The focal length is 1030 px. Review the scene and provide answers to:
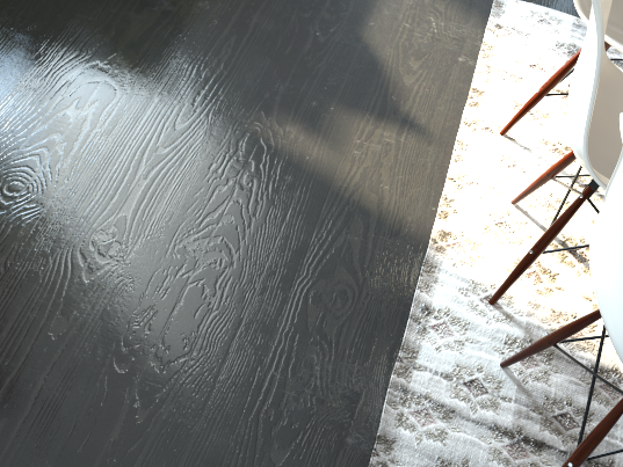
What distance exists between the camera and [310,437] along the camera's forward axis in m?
2.12

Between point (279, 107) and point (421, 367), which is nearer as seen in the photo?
point (421, 367)

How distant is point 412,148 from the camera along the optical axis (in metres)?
2.86

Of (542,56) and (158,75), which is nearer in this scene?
(158,75)

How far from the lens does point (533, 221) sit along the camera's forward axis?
9.02 ft

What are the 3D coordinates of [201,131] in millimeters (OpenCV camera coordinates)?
(-294, -272, 2729)

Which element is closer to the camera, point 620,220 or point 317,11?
point 620,220

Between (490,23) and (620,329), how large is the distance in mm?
1804

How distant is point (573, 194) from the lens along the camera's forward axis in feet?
9.40

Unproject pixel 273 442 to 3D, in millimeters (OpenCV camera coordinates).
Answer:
(-78, 424, 2093)

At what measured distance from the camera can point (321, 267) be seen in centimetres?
247

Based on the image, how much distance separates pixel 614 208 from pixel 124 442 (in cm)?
101

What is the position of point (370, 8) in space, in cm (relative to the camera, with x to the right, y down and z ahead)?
(19, -72, 333)

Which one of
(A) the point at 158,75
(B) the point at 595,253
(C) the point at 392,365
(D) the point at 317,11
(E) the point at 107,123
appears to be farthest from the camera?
(D) the point at 317,11

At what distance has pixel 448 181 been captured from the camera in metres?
2.79

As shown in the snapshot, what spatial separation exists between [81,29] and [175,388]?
4.20 feet

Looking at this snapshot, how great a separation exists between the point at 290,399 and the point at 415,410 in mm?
269

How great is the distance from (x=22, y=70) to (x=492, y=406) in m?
1.51

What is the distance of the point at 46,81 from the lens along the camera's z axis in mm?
2739

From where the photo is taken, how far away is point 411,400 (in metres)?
2.24

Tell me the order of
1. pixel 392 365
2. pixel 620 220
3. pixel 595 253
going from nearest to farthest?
pixel 620 220 → pixel 595 253 → pixel 392 365

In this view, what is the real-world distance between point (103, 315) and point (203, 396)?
0.96ft

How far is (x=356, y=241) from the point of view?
2.56 m
